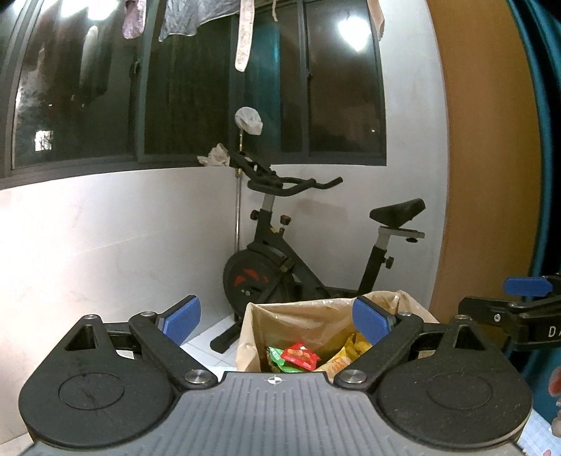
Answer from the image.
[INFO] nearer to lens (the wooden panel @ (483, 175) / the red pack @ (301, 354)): the red pack
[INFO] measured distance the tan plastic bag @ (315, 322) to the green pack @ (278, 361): 9.3 cm
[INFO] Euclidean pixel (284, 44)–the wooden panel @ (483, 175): 154.1 cm
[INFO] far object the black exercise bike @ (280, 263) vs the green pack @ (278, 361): the black exercise bike
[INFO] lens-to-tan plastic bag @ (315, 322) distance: 43.0 cm
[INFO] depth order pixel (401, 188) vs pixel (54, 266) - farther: pixel (401, 188)
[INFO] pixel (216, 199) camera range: 149.3 cm
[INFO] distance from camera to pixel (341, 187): 132.1 cm
